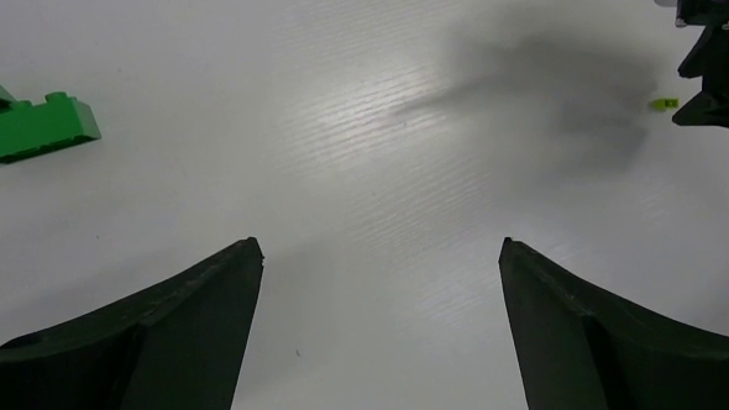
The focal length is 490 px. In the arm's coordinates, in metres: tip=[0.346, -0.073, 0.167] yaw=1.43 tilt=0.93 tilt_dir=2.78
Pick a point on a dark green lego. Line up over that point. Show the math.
Dark green lego: pixel (62, 122)
Where the gripper would land: (316, 228)
Offset right in the picture ≈ -0.128 m
Offset up in the picture ≈ 0.056 m
Picture right, in the arm's axes = (cos(yaw), sin(yaw)) = (cos(1.43), sin(1.43)) = (0.140, 0.990)
Picture up, in the arm's axes = (-sin(yaw), cos(yaw)) = (-0.990, 0.140)
Move = offset right × picture right + offset up × picture up = -0.128 × (0.140, 0.990) + 0.056 × (-0.990, 0.140) = (-0.073, -0.119) m
Target = tip + move = (0.346, -0.073) + (-0.073, -0.119) = (0.273, -0.192) m
Distance to move = √((-0.073)² + (-0.119)²) = 0.140 m
Lined up to begin with (within 0.02 m)? 0.140 ≥ 0.02, so no
